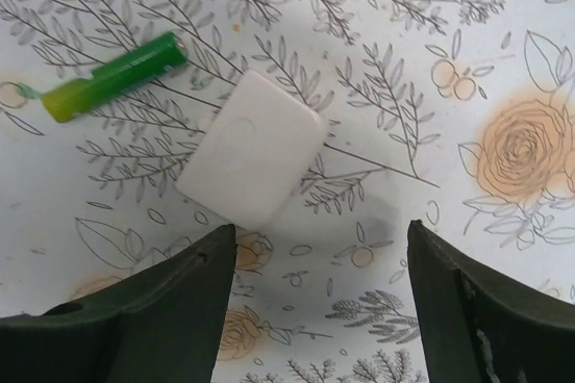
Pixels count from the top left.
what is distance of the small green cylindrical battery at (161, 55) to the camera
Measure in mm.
It's roughly 120 millimetres from the lens.
